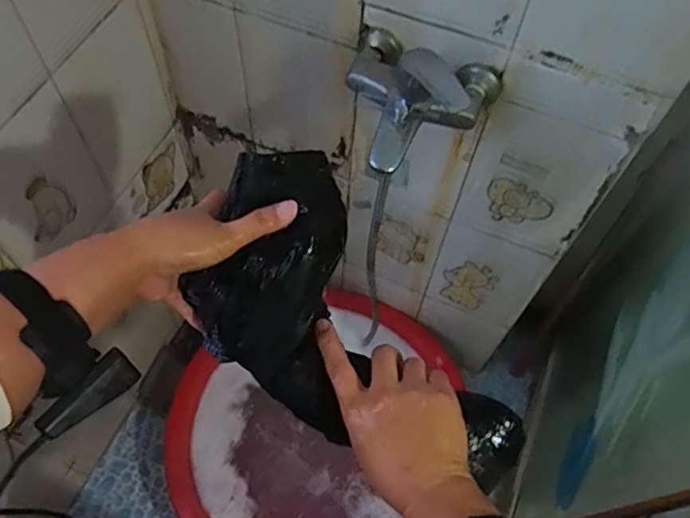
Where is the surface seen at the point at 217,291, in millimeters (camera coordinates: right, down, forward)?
(-106, 27, 503)

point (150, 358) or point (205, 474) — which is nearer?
point (205, 474)

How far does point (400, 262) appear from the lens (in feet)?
4.31

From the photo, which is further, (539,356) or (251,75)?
(539,356)

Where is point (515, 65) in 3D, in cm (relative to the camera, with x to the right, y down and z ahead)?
(21.8, -24.7, 77.0)

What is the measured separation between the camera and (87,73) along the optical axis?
89.4 cm

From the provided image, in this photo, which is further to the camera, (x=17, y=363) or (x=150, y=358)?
(x=150, y=358)

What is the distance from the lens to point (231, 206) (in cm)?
49.3

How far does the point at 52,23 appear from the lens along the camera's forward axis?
0.79 m

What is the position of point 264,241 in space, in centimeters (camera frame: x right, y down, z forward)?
(-6.5, -1.4, 48.3)

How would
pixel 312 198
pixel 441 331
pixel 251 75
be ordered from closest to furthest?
pixel 312 198 < pixel 251 75 < pixel 441 331

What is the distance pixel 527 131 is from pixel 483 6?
7.99 inches

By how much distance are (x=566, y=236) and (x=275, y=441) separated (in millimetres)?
773

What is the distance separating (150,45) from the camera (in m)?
1.01

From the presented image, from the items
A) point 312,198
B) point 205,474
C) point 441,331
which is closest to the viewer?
point 312,198

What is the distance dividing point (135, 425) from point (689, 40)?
139.5 centimetres

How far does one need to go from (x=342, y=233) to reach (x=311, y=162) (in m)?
0.07

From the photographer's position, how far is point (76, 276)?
40.3cm

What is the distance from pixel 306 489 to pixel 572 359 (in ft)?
2.22

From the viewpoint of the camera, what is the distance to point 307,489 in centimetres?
132.3

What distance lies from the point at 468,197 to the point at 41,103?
0.67 meters

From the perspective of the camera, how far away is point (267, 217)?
0.47m

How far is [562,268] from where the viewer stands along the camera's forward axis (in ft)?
4.10
